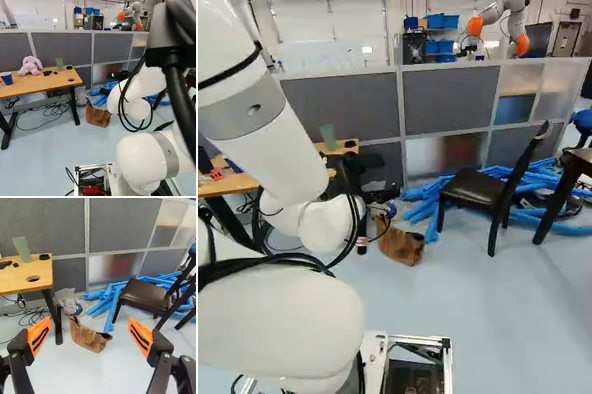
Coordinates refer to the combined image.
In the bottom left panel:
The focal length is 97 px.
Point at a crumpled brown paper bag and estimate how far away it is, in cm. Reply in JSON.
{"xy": [88, 334], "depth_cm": 81.5}
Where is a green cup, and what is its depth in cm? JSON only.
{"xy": [22, 249], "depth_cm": 70.2}
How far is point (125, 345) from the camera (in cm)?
98.1
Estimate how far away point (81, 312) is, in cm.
129.3
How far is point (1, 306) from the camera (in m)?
1.188
